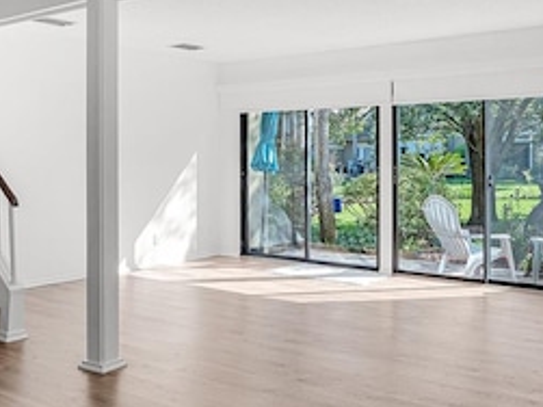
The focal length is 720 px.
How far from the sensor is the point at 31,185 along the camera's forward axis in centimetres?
688

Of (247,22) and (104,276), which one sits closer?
(104,276)

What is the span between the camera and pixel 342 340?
5142 millimetres

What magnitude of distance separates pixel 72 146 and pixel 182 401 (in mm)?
4234

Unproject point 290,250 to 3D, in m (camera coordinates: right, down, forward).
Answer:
(0.21, 0.58, 9.23)

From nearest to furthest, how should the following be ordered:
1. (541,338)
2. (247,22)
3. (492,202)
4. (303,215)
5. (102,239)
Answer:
(102,239) → (541,338) → (247,22) → (492,202) → (303,215)

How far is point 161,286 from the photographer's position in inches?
279

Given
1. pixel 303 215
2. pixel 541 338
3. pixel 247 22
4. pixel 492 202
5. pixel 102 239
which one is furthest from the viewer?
pixel 303 215

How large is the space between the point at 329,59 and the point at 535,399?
5.16 meters

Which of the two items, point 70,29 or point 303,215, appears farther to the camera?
point 303,215

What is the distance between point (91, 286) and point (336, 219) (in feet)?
16.5

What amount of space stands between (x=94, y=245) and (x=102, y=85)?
961 millimetres

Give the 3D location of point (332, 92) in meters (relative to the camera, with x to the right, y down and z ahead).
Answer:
(0.66, -1.28, 8.35)

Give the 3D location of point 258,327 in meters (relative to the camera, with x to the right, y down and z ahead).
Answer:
(-0.12, 0.93, 5.44)

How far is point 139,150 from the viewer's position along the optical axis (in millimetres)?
8174

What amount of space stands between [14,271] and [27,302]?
1461 mm

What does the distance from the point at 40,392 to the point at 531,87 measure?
5.41 m

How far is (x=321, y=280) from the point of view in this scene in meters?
7.73

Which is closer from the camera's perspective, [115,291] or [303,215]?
[115,291]

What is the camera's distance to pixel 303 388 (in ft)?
13.3

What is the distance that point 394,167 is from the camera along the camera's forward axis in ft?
26.8

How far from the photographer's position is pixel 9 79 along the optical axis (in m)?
6.60

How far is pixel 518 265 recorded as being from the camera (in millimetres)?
7595
